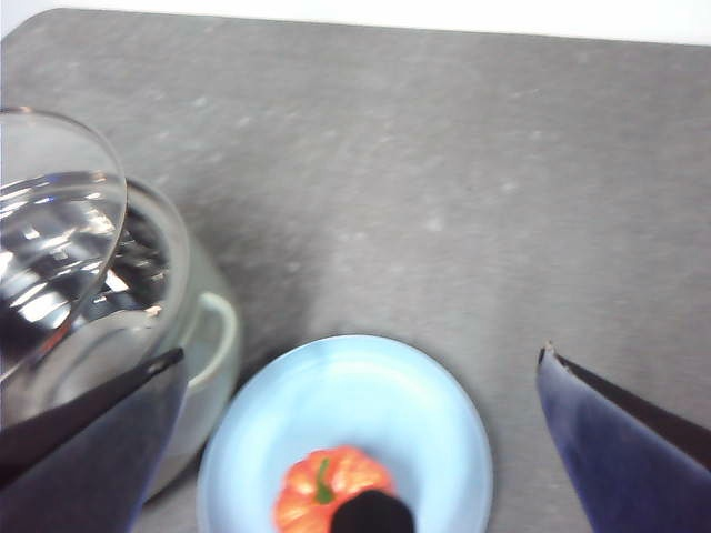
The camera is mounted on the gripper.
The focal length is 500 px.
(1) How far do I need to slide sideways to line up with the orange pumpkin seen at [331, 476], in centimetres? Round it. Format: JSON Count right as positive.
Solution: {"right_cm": -2}
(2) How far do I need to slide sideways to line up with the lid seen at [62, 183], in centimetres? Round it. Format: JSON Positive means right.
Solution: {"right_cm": -23}
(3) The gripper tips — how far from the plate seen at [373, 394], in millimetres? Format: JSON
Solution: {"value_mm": 274}
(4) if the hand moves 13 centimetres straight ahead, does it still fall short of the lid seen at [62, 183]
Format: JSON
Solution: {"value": true}
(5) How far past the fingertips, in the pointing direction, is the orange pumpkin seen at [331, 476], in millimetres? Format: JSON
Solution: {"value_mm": 128}
